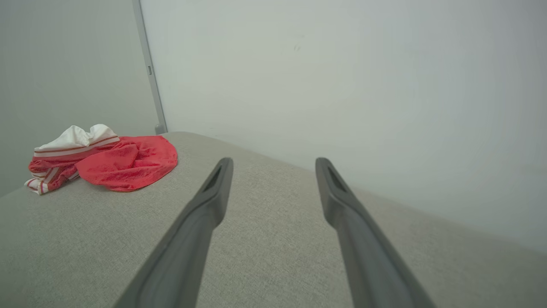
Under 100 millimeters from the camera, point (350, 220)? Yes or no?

Yes.

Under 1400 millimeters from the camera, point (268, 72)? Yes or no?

Yes.

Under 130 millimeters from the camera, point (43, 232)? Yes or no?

No.

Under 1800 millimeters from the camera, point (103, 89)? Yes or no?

Yes.

